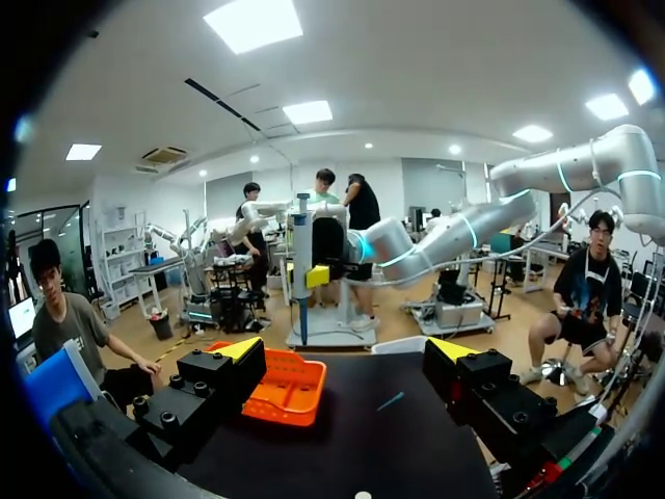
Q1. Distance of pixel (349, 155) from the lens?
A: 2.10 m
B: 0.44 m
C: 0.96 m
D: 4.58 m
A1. D

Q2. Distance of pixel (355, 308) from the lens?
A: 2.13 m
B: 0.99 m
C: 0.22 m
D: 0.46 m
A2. A

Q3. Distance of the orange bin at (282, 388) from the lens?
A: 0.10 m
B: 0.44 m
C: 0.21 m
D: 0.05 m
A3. B

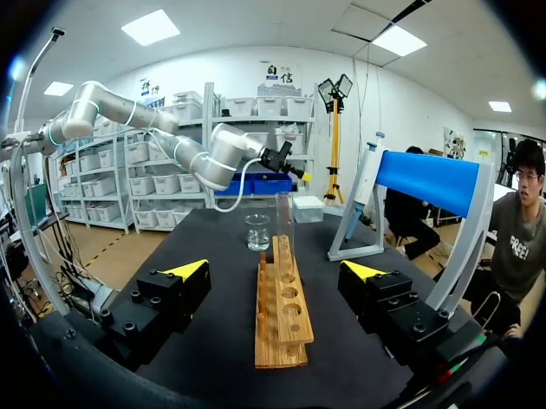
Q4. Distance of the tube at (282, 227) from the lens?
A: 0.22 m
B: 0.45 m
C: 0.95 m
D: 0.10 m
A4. A

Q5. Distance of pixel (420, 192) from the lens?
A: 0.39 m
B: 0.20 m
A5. B

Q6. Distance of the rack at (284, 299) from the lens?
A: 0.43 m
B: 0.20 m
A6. B

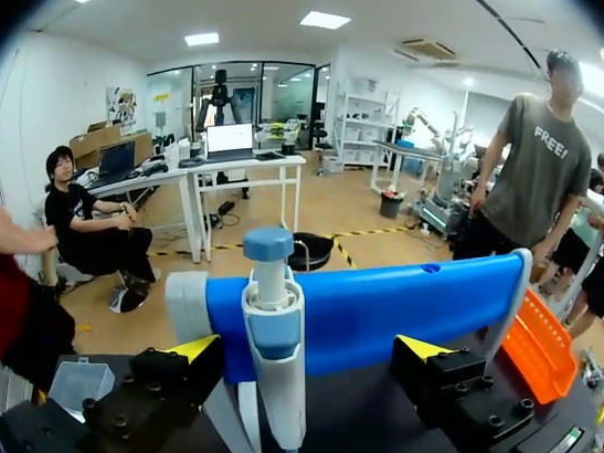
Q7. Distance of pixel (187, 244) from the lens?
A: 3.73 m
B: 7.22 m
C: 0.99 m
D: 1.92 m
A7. D

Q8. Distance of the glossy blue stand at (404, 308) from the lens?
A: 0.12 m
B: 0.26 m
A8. A

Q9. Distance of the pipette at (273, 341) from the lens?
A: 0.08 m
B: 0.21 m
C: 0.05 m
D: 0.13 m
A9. A

